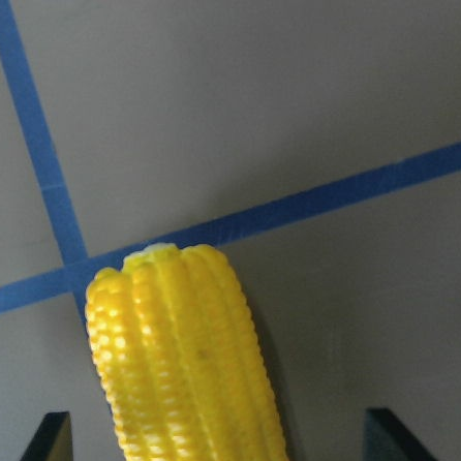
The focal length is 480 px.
<question>In this wrist-cam shot, is the corn on the left or the right side of the fingers?</question>
<answer>left</answer>
<question>Need the vertical delta between the gripper's pointing axis and the corn in tool coordinates. Use cm. Just the number. Positive means down.</question>
<answer>-2.9</answer>
<question>Looking at this photo, what's the depth of the corn (cm)? Just the number.</question>
<answer>13.4</answer>
